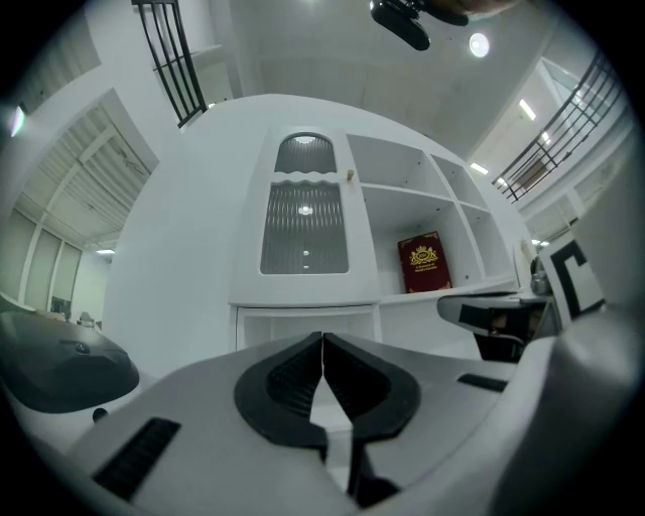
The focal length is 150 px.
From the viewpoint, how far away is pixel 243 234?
0.313m

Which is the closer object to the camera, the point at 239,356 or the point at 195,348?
the point at 239,356

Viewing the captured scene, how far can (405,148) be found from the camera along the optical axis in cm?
56.6

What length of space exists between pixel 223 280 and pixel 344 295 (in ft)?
1.593

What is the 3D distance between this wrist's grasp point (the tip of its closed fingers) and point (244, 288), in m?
0.225

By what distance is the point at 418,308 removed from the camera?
54.7cm

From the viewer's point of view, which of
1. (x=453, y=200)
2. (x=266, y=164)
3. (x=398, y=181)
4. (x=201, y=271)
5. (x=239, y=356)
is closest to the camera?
(x=239, y=356)

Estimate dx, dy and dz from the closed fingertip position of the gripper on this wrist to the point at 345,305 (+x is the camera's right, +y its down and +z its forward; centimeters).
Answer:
(4.0, 4.2, 18.1)

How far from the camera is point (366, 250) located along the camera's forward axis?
32.3cm

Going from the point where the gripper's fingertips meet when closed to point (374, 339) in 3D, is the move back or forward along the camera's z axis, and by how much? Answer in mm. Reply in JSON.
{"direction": "forward", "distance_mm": 169}

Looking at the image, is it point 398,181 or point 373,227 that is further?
point 398,181

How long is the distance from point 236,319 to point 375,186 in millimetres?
495

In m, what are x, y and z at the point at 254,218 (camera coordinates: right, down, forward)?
(-0.154, -0.092, 0.330)

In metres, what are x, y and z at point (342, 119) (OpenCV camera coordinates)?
(0.190, -1.253, 1.088)

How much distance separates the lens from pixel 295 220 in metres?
0.344

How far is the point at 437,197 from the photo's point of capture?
17.57 inches

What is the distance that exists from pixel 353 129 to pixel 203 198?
3.953 ft

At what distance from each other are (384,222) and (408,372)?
61.7 cm

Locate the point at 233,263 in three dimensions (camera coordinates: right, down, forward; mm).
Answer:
(-180, 12, 288)

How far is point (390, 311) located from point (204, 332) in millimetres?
709

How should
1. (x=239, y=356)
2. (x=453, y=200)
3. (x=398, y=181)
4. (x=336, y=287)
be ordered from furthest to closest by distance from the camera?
(x=398, y=181) → (x=453, y=200) → (x=336, y=287) → (x=239, y=356)

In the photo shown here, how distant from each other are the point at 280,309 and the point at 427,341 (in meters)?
0.611

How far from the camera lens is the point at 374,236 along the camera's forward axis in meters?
0.640

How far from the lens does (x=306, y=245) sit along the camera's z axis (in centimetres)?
32.4

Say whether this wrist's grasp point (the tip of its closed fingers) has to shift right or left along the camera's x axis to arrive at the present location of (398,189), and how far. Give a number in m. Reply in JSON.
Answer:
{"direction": "right", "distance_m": 0.237}

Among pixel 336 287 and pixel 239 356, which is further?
pixel 336 287

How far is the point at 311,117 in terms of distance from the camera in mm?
1057
